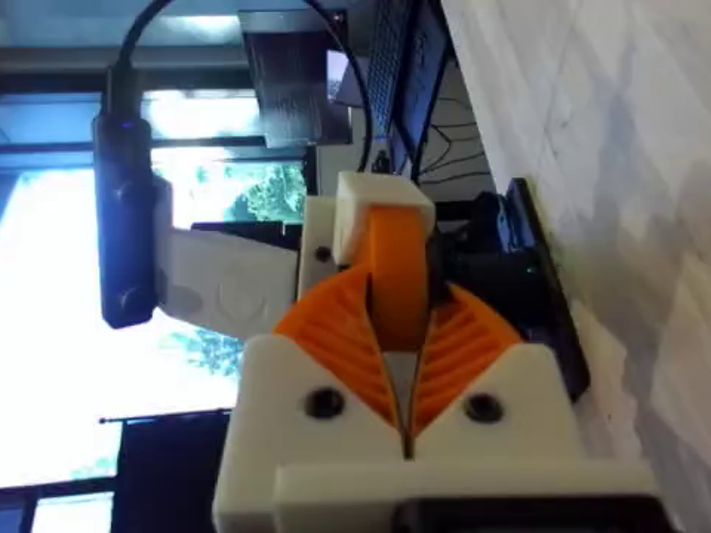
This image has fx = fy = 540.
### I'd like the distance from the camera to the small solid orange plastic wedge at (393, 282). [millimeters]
Depth: 185 mm.

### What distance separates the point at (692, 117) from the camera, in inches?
Its depth is about 9.7 in.

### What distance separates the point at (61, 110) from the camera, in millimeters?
I'd say 3081 mm.

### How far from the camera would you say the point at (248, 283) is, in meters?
0.308 m, roughly.

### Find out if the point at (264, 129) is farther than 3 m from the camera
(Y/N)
N

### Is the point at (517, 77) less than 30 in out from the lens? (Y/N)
Y

